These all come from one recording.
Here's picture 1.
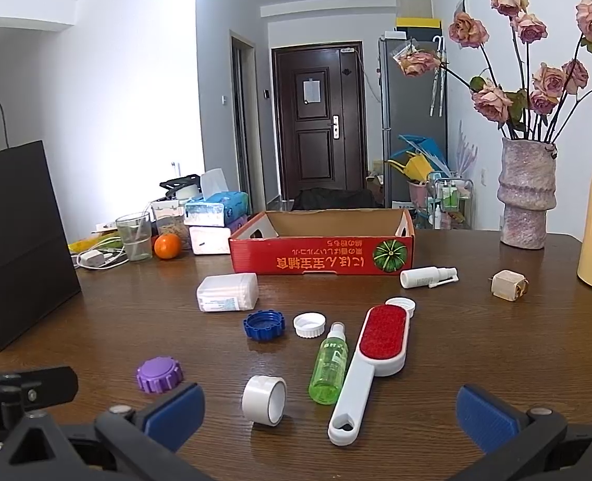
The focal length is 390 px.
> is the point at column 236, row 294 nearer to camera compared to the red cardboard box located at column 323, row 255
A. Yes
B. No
A
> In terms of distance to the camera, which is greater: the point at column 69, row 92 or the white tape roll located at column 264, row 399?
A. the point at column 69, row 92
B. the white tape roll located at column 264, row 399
A
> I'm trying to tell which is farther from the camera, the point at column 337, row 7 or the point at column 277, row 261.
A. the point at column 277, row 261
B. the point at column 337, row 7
B
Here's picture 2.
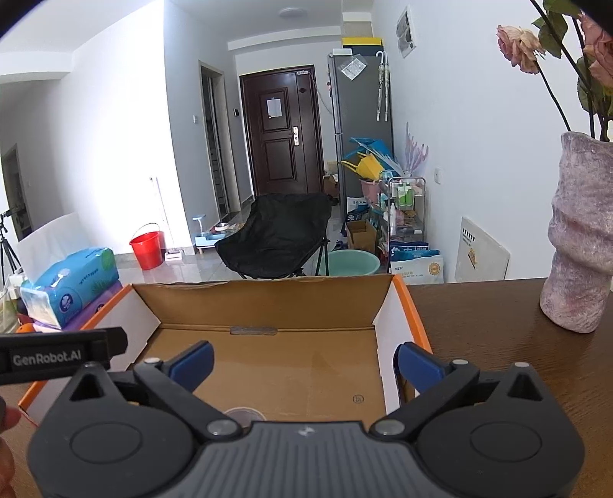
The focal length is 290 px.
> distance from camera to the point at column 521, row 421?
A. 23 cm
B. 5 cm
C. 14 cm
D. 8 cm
B
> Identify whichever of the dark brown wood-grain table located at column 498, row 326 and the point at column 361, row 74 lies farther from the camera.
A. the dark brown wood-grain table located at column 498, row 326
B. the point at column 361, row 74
B
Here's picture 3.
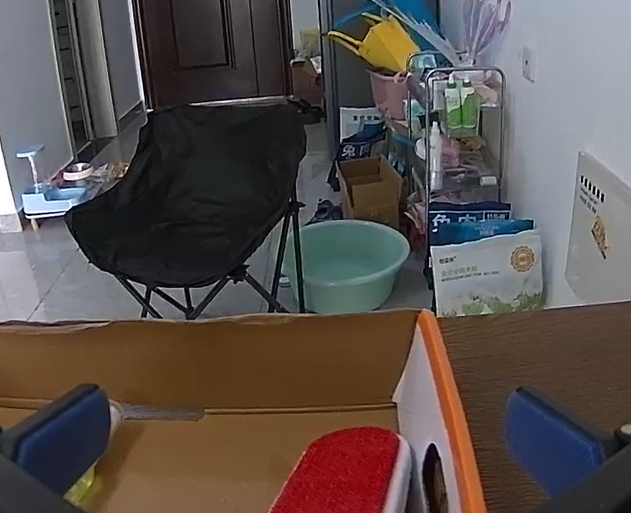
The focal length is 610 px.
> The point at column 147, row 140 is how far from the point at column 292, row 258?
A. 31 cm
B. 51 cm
B
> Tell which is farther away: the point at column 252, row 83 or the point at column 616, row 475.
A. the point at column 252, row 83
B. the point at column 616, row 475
A
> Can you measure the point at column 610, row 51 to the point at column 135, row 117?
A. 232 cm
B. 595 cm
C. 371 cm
C
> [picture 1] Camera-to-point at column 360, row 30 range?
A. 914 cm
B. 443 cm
B
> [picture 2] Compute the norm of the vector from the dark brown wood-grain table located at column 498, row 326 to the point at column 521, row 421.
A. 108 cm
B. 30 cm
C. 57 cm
B
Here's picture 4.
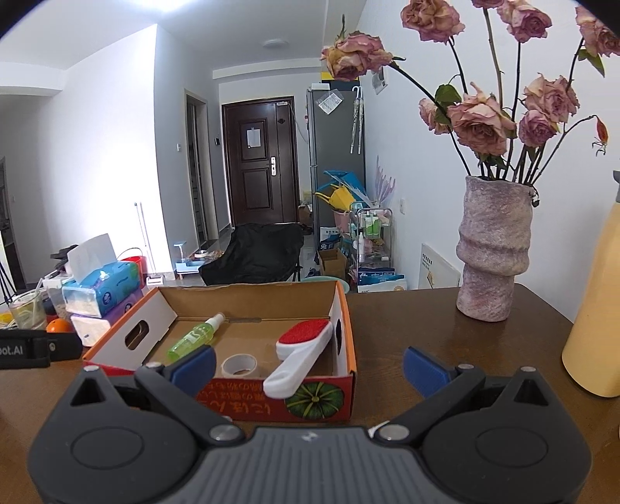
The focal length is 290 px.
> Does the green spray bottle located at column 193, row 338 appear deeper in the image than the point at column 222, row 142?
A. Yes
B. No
B
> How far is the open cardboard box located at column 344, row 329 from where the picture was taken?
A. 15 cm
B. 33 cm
B
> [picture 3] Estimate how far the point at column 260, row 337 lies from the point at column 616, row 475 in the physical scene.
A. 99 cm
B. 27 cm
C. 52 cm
B
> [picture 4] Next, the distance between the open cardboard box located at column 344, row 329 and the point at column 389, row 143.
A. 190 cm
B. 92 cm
A
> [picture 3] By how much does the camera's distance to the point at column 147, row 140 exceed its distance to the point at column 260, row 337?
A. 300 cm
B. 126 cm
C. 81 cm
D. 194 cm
B
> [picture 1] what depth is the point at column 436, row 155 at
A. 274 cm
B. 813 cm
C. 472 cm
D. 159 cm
A
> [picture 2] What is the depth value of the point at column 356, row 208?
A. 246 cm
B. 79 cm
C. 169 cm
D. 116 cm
A
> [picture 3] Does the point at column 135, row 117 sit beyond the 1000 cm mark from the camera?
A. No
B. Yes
A
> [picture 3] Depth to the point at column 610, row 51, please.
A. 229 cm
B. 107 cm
B
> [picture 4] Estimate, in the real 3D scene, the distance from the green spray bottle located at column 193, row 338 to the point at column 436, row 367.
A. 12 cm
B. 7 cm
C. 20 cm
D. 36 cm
D
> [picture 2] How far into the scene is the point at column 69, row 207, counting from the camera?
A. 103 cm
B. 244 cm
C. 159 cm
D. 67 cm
B
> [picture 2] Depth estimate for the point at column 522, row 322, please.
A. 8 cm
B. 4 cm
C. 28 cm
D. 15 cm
C
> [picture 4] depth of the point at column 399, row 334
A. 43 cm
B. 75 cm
A
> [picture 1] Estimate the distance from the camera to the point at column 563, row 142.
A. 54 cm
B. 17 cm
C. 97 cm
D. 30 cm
C
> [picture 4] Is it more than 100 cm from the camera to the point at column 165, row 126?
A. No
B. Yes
B
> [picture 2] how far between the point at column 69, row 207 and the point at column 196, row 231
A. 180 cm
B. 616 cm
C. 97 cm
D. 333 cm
A
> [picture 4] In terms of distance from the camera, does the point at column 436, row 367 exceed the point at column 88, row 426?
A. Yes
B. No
A
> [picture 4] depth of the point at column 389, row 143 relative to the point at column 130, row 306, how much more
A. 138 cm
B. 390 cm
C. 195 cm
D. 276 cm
A
